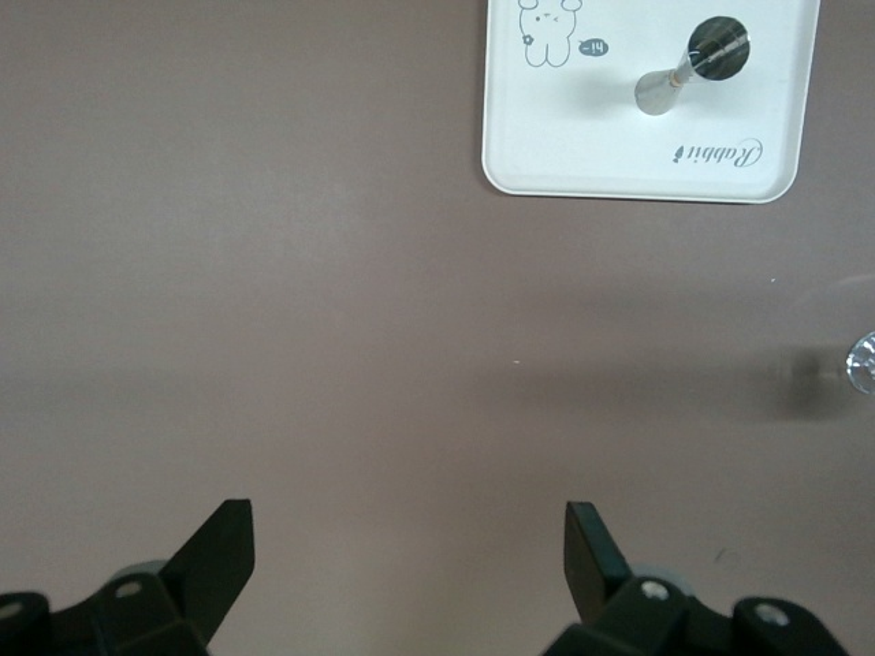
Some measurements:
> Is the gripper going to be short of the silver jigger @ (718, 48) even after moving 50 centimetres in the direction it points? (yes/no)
No.
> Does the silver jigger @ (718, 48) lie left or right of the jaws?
right
